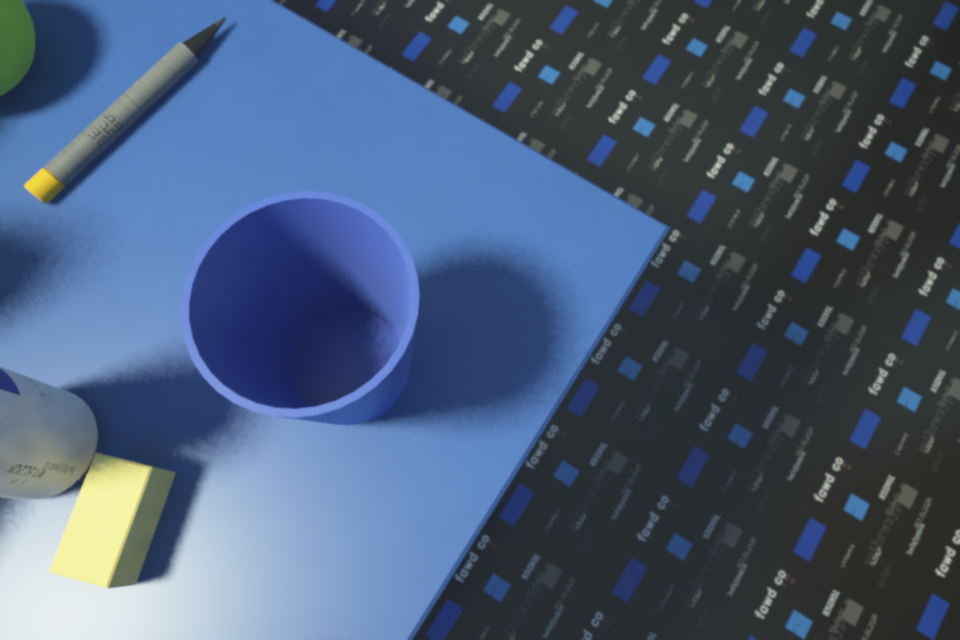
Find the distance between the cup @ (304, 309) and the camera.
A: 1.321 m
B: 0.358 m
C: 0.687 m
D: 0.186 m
B
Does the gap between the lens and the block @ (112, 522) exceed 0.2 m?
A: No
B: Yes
B
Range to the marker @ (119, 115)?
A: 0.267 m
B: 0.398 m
B
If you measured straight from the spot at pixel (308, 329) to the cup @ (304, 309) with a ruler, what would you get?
0.018 m.
